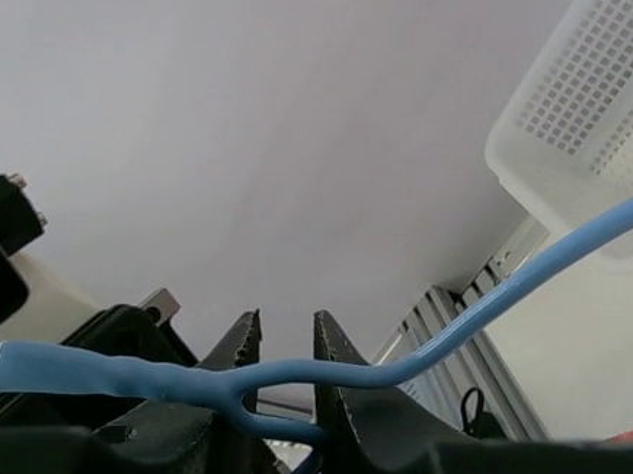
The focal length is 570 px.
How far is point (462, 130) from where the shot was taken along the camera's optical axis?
0.68 metres

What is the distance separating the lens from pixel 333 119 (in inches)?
25.38

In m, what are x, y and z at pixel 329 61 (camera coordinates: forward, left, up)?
(0.606, -0.013, 0.186)

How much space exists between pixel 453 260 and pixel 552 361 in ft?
0.73

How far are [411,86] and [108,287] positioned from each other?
1.459ft

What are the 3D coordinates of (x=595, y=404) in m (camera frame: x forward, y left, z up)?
(0.542, -0.264, -0.159)

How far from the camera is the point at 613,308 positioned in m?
0.56

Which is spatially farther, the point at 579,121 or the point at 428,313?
the point at 428,313

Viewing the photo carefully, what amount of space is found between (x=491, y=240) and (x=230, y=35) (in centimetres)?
42.0

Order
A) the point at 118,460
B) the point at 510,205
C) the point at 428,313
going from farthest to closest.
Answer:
the point at 428,313 → the point at 510,205 → the point at 118,460

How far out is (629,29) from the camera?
0.59 metres

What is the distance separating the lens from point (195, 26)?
1.840 ft

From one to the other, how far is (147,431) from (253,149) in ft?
1.93

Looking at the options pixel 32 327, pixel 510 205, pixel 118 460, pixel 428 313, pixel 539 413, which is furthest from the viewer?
pixel 428 313

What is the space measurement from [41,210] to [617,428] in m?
0.63

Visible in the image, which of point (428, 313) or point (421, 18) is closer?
point (421, 18)

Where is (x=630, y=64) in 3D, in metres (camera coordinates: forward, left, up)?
(0.602, -0.329, 0.181)

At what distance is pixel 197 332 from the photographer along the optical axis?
789 mm

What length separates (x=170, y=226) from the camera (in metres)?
0.68

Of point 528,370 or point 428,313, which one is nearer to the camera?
point 528,370

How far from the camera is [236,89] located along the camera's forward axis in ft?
1.98

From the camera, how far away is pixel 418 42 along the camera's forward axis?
2.004ft

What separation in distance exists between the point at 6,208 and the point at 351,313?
682 millimetres
